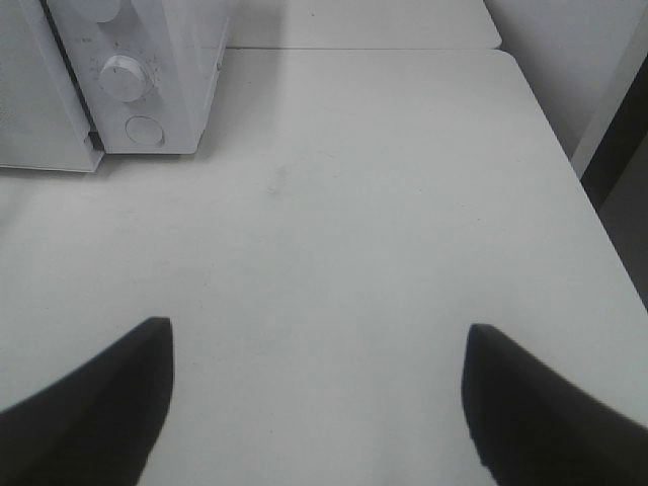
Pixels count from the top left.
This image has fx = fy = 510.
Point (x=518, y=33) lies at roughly 74.9 centimetres from the camera.
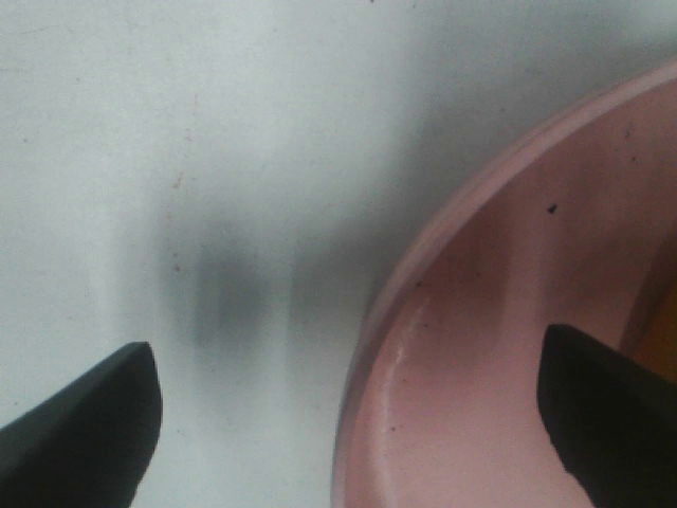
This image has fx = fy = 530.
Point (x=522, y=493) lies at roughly 16.7 centimetres from the camera.
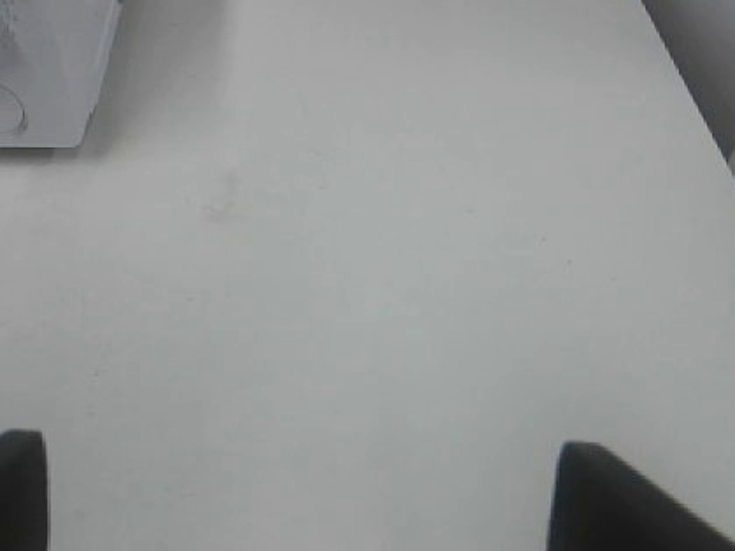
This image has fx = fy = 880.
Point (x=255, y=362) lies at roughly 43.3 centimetres from the camera.
